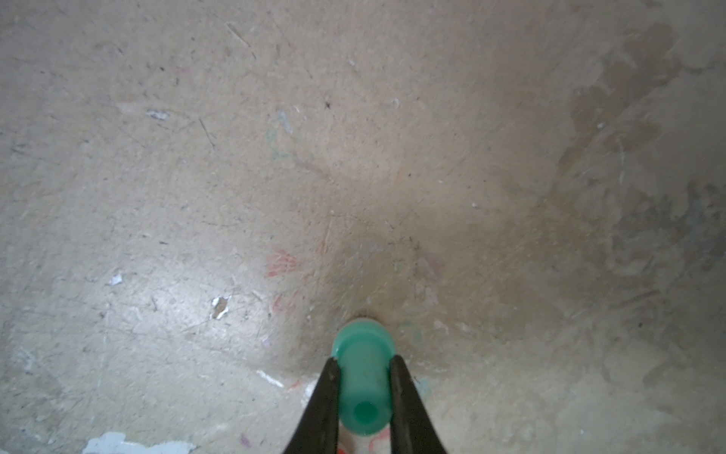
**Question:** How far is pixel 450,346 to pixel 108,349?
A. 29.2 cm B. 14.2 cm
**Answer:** B

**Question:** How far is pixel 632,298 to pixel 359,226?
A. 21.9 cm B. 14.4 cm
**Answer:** B

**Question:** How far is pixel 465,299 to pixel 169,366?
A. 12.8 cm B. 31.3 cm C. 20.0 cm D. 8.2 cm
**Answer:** A

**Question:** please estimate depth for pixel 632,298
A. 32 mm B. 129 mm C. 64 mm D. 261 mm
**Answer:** B

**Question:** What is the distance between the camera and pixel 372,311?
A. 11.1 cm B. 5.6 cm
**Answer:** A

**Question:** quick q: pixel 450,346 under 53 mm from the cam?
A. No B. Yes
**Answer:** A

